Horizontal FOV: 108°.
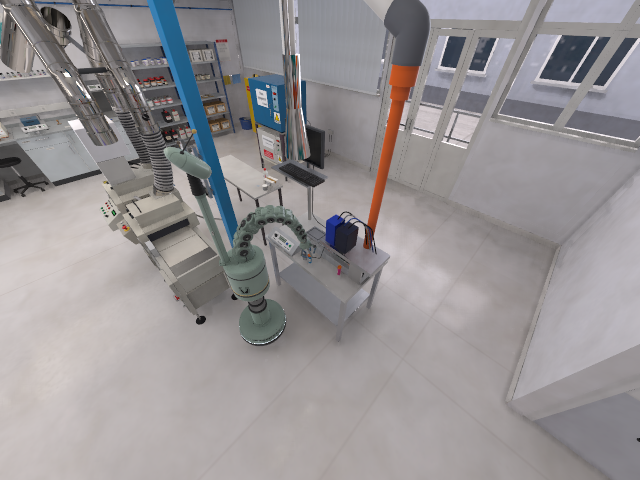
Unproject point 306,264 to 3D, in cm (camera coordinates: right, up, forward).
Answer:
(-11.8, -21.5, 206.2)

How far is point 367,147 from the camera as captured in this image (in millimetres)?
4767

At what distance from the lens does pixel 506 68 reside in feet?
9.428

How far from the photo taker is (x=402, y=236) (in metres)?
3.540

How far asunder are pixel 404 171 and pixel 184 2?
18.829 ft

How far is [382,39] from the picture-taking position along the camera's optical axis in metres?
3.539

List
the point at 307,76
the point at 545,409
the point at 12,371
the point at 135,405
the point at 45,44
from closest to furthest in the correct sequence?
the point at 45,44
the point at 545,409
the point at 135,405
the point at 12,371
the point at 307,76

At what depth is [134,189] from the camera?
2.387 m

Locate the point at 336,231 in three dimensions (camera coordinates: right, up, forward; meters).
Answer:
(0.125, 0.065, 1.787)

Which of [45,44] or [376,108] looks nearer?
[45,44]

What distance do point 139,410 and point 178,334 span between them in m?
0.641

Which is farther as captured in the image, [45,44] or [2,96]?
[2,96]

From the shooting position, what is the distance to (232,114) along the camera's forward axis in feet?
21.942

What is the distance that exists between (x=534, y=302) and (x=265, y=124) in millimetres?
4709

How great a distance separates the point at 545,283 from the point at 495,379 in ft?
5.260

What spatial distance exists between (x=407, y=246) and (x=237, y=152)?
450.3 cm

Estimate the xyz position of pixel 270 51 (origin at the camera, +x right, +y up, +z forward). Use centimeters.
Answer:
(-108.7, 413.8, 516.3)

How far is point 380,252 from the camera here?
6.157ft

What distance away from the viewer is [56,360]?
2206 mm

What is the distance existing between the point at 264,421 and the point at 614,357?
2296 millimetres

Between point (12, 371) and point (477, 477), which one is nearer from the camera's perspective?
point (477, 477)

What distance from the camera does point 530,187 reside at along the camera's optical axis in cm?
324.4

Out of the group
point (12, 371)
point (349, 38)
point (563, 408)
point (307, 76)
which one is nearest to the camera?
point (563, 408)
